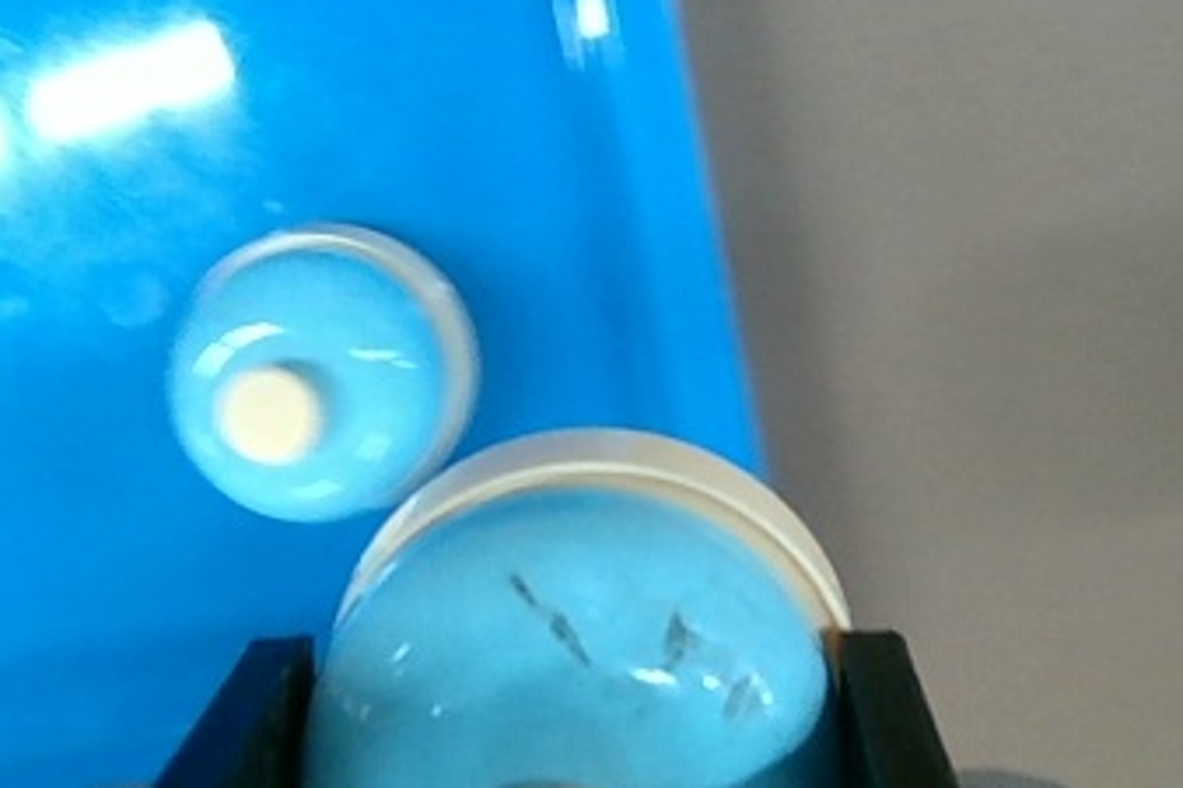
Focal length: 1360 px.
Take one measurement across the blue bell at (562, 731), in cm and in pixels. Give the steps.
Physical size: about 5.4 cm
Edges: (309, 731), (834, 731)
Size in pixels = 834 - 309 = 525 px
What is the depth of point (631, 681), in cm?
12.9
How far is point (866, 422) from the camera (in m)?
0.302
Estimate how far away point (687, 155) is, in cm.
26.7
